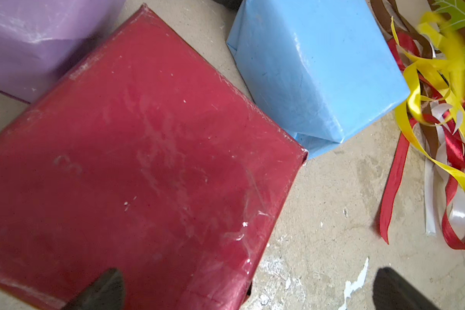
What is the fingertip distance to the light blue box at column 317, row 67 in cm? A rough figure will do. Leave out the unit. 16
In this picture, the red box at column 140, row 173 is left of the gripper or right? left
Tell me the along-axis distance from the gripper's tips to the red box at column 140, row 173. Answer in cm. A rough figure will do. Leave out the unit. 4
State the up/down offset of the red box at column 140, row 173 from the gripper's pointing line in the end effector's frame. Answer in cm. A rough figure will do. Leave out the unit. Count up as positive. 2
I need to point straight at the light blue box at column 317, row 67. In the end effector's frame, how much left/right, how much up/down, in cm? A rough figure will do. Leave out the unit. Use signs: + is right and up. [5, 4]
